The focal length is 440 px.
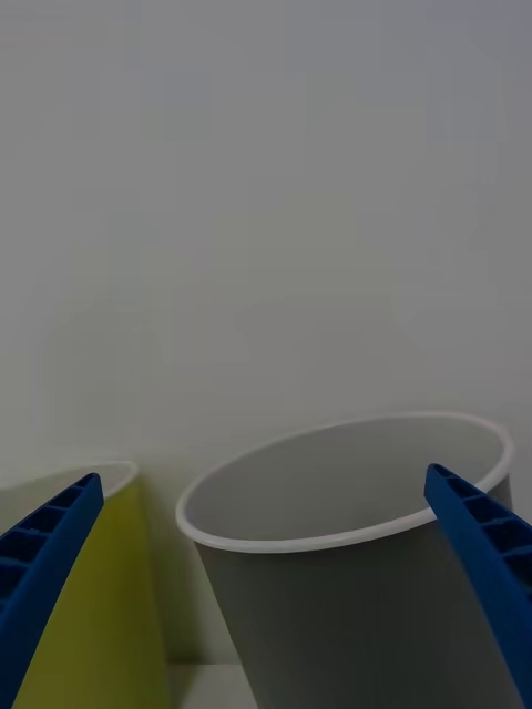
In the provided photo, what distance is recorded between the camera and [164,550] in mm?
458

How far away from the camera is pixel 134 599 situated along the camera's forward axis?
1.178ft

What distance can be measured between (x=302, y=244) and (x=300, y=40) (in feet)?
0.546

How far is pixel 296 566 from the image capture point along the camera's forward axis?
0.632 ft

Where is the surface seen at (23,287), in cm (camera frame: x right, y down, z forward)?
(-26.3, -7.4, 47.1)

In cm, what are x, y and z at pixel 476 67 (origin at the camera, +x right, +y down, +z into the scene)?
(15.9, -21.8, 32.4)

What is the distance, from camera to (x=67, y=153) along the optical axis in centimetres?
42.9

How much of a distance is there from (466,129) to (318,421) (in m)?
0.263

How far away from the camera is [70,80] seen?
16.44 inches

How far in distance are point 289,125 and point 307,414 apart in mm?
250

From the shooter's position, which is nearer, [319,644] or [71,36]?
[319,644]

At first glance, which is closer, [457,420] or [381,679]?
[381,679]

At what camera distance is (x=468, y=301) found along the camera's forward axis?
34.3 centimetres

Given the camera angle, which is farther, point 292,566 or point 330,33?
point 330,33

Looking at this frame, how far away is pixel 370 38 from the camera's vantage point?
0.342 m

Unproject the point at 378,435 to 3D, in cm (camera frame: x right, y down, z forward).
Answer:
(9.6, 6.8, 36.5)

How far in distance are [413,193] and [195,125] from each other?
0.664ft

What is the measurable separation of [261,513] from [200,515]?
0.073m

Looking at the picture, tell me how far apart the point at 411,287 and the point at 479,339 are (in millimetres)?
67

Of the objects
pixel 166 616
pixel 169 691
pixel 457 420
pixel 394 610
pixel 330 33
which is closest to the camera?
pixel 394 610

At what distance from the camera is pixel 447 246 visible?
343mm

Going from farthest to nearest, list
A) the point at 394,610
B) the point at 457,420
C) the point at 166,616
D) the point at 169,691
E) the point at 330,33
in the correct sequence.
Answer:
the point at 166,616 → the point at 169,691 → the point at 330,33 → the point at 457,420 → the point at 394,610

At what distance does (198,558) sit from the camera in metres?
0.447
